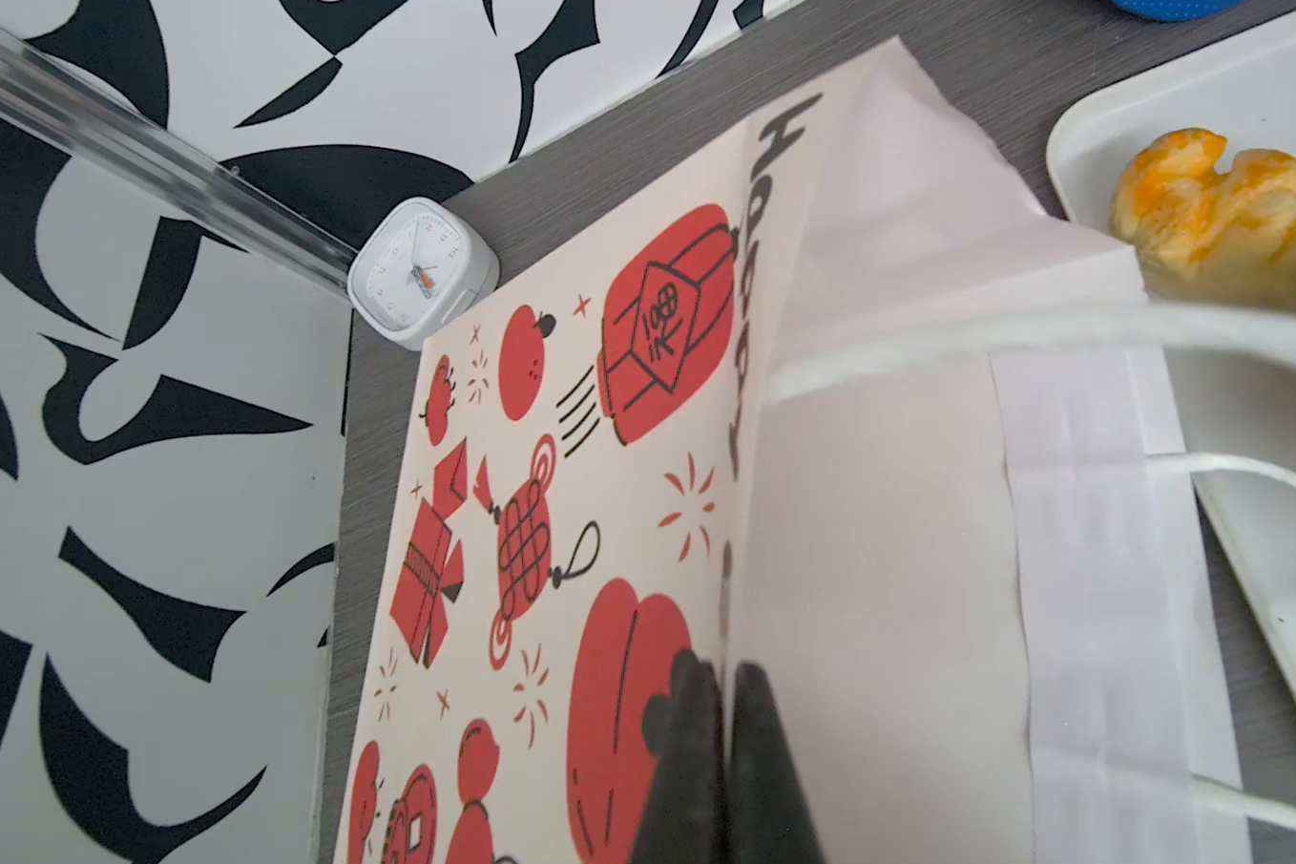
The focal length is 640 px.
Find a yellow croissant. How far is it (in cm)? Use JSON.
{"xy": [1283, 237], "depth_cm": 24.1}
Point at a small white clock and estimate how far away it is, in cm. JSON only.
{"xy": [424, 268], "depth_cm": 45.9}
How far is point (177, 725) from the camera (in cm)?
38.3
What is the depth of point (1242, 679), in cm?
23.5
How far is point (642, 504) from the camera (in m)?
0.13
